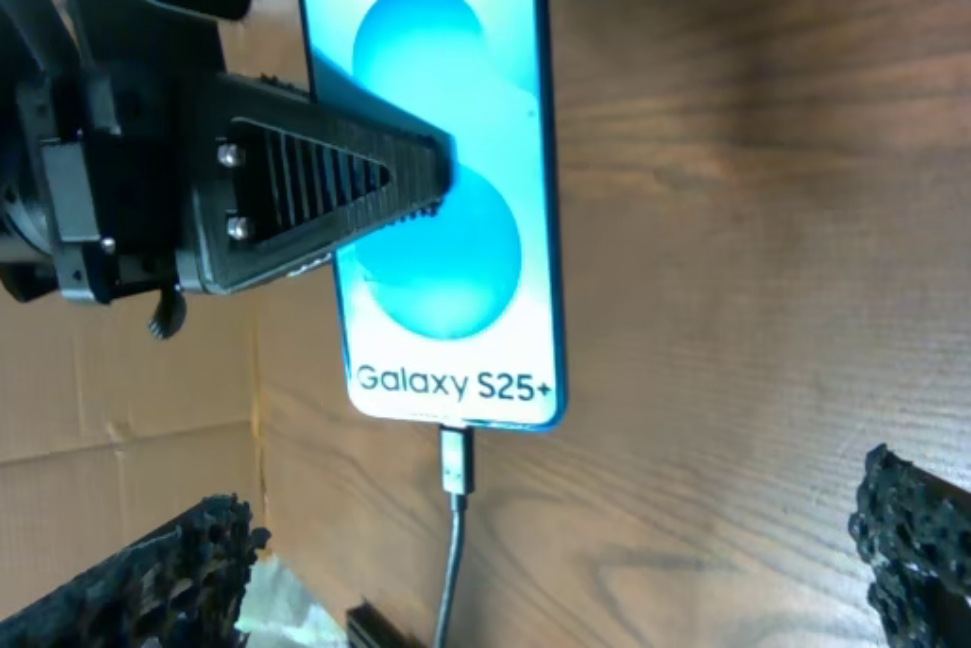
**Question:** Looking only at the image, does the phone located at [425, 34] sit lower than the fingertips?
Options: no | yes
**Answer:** no

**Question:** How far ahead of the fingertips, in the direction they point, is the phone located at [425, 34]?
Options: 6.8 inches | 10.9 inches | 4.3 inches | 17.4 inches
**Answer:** 4.3 inches

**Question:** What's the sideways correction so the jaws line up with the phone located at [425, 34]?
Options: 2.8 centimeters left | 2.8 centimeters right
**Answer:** 2.8 centimeters left

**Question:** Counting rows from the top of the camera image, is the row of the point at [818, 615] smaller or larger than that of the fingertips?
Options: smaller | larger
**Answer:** larger

